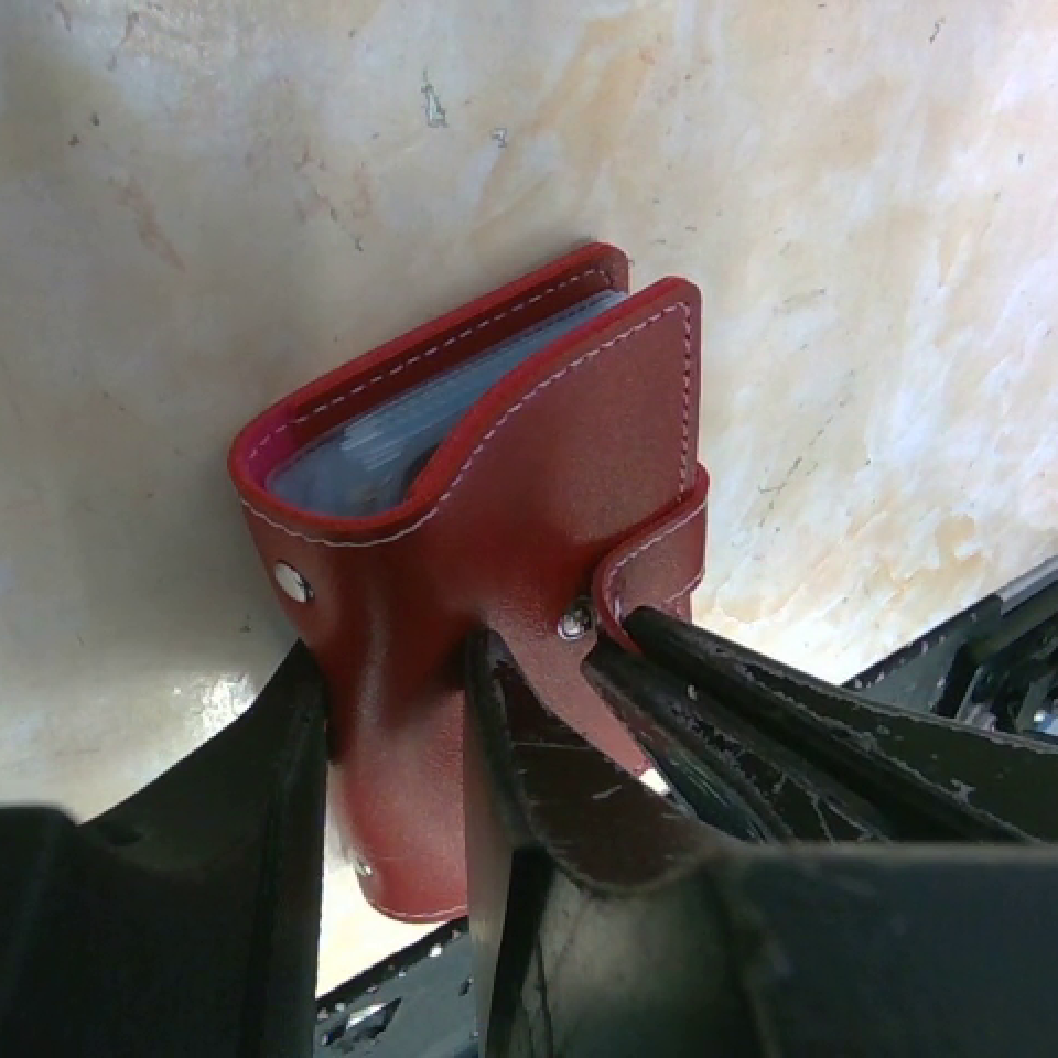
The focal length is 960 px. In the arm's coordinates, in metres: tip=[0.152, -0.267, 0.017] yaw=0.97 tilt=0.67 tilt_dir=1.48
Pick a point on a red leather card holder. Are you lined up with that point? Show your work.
Red leather card holder: pixel (538, 534)
Where the gripper would land if it went straight down: (401, 652)
Offset right in the image ≈ 0.016 m
Offset up in the image ≈ 0.023 m
Image right, in the arm's axes = (cos(yaw), sin(yaw)) = (cos(0.97), sin(0.97)) = (0.565, 0.825)
Image up, in the arm's axes = (-sin(yaw), cos(yaw)) = (-0.825, 0.565)
Move = offset right × image right + offset up × image up = 0.016 × (0.565, 0.825) + 0.023 × (-0.825, 0.565) = (-0.010, 0.026) m
Target = tip + move = (0.152, -0.267) + (-0.010, 0.026) = (0.142, -0.241) m
Distance to move = √((-0.010)² + 0.026²) = 0.028 m
Lined up (within 0.02 m)? 0.028 ≥ 0.02, so no
